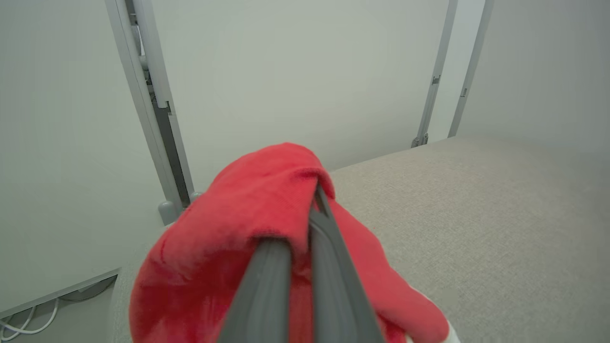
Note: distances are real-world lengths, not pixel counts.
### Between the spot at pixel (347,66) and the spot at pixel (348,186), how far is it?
The distance is about 46.5 cm.

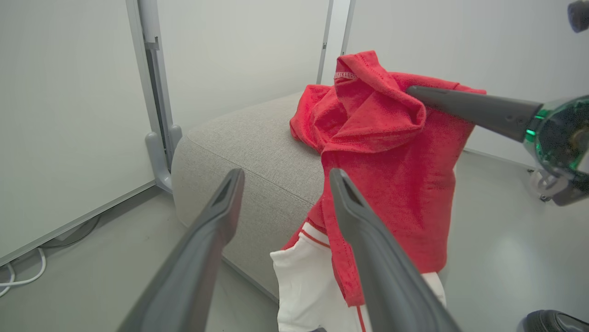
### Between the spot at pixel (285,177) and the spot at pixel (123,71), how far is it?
The distance is about 52.4 cm.

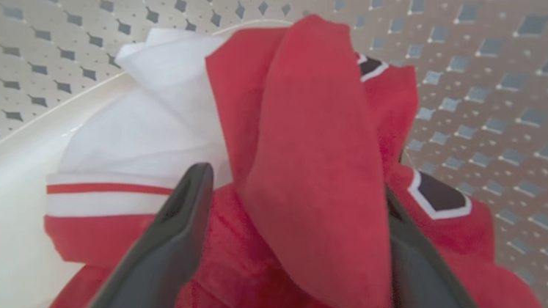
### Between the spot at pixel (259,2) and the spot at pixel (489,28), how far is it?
The distance is about 8.2 cm.

